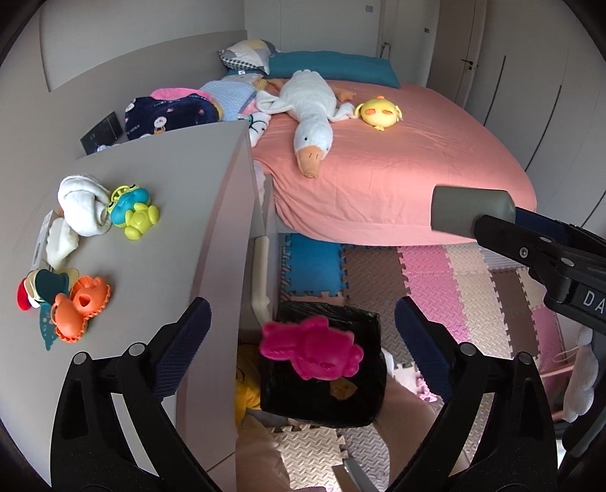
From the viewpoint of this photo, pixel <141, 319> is 15.0 cm away.
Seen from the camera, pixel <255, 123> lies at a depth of 81.0 cm.
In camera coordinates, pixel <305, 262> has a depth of 106.0 cm.
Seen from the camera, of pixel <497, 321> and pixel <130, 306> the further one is pixel <497, 321>.
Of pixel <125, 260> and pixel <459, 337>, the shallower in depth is pixel <125, 260>.
